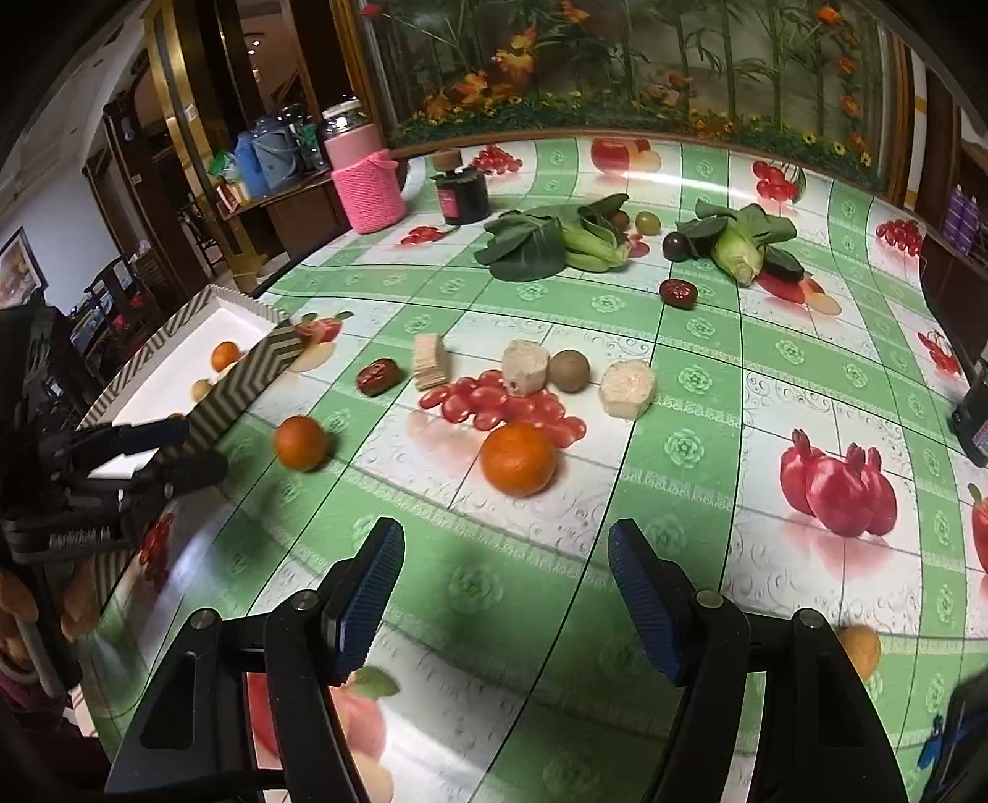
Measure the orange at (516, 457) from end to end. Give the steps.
True span: about 3.3 cm
Opposite edges: (491, 432), (545, 486)
Span in the image = sqrt((545 - 491)^2 + (486 - 432)^2) = 76 px
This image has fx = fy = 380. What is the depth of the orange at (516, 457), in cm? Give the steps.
Depth = focal length * true span / span in the image = 380 * 3.3 / 76 = 16.5 cm
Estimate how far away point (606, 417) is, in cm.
19.2
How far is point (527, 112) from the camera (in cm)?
91.0
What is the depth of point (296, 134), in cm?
104.8
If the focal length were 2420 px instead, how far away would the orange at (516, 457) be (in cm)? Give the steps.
Depth = focal length * true span / span in the image = 2420 * 3.3 / 76 = 105.1 cm
